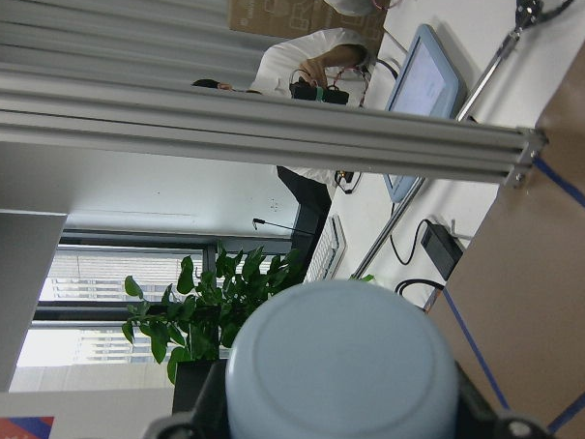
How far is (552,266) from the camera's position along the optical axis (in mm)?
479

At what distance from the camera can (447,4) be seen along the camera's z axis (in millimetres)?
834

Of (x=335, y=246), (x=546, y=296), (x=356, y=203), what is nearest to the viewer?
(x=546, y=296)

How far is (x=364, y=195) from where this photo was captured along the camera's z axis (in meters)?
1.159

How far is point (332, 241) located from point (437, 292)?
21.87 inches

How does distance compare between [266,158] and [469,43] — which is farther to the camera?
[469,43]

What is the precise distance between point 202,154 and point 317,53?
1184 mm

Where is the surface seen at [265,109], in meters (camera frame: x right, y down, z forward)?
(-0.025, -0.103, 0.421)

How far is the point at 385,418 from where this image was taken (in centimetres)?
10.4

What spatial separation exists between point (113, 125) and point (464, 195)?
0.573m

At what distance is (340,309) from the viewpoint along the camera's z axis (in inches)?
5.18

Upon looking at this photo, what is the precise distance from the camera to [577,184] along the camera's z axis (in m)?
0.453

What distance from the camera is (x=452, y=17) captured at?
0.818m

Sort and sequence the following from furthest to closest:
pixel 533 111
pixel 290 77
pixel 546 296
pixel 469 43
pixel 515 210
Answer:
pixel 290 77
pixel 469 43
pixel 533 111
pixel 515 210
pixel 546 296

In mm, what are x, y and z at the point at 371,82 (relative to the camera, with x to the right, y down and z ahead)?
(204, -351, 1151)

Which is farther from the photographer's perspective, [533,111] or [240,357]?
[533,111]

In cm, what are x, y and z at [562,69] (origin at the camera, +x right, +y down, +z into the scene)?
(34.8, -19.4, 57.1)

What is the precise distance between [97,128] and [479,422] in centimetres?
38.5

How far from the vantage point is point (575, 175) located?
1.492ft

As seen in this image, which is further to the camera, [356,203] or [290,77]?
[290,77]

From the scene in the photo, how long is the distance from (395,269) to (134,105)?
28.03 inches

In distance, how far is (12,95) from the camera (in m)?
0.375

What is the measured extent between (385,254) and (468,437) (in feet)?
3.040
